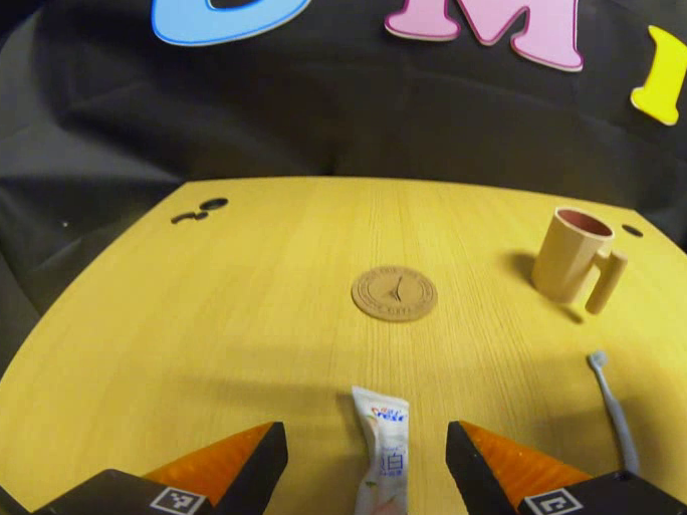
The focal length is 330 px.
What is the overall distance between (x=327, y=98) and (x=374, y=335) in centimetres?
46.5

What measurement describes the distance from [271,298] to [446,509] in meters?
0.266

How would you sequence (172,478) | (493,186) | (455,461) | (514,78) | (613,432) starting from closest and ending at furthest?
(172,478), (455,461), (613,432), (514,78), (493,186)

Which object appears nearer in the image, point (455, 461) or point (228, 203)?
point (455, 461)

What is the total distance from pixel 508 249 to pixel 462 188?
9.69 inches

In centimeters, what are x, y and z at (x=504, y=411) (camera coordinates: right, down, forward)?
(12.3, 13.2, 19.8)

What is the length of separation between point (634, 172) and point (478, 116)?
16.24 inches

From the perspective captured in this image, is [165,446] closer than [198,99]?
Yes

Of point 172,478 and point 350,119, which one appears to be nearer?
point 172,478

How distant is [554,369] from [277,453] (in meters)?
0.245

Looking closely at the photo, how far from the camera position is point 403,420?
0.626 feet

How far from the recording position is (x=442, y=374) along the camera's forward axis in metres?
0.235

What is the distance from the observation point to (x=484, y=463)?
8.7 cm

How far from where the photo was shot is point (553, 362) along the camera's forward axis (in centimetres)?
23.3

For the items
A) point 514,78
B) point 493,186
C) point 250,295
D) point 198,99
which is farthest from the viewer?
point 493,186

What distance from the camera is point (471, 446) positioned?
0.336 feet

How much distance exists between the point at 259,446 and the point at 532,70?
0.661 meters

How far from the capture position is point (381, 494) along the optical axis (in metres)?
0.142

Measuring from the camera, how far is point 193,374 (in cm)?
23.3

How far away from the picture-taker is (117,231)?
0.578 metres

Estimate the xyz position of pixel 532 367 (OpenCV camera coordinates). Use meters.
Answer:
(0.166, 0.108, 0.232)

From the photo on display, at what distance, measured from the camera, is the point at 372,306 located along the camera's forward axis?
30.9 centimetres

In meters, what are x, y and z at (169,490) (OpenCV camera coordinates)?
(-0.057, 0.078, 0.062)
